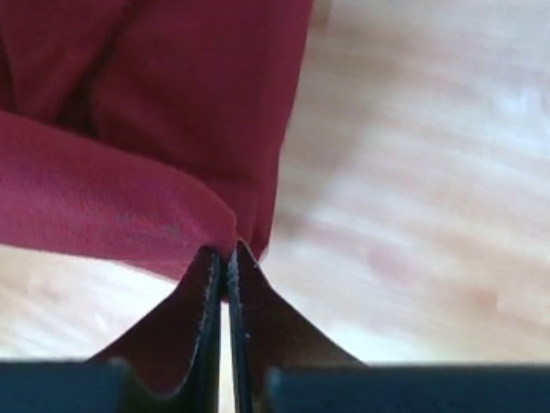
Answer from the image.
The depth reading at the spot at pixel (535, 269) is 11.2 inches.
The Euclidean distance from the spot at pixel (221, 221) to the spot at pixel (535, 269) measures 7.7 inches.
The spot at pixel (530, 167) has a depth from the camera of 10.4 inches.
